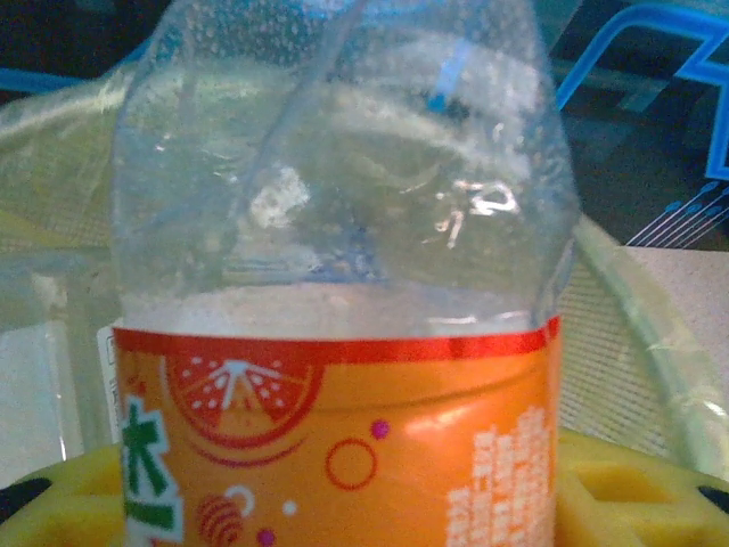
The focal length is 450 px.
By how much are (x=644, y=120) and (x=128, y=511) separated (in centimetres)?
52.3

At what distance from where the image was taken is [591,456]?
2.78 inches

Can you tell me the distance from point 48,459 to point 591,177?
0.535 m

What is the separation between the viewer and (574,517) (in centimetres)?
5.7

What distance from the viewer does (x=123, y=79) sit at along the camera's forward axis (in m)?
0.161

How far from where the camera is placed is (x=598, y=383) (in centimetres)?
18.7

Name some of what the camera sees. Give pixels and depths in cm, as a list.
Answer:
- orange-labelled bottle (341, 445): 4.6 cm

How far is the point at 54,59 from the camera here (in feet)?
1.022

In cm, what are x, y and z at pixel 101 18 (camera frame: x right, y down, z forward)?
(-17.5, -17.0, 29.3)

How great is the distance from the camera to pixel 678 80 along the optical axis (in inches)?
15.80

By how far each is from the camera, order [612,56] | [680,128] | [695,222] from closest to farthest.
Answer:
1. [612,56]
2. [680,128]
3. [695,222]

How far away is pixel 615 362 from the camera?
0.180 m

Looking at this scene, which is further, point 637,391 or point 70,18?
point 70,18

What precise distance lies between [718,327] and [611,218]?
0.219 m

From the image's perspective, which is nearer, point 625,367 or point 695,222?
point 625,367

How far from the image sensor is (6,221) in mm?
143

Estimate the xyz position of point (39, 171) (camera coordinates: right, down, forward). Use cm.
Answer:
(-11.1, -3.5, 14.9)

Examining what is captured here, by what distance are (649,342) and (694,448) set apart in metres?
0.038
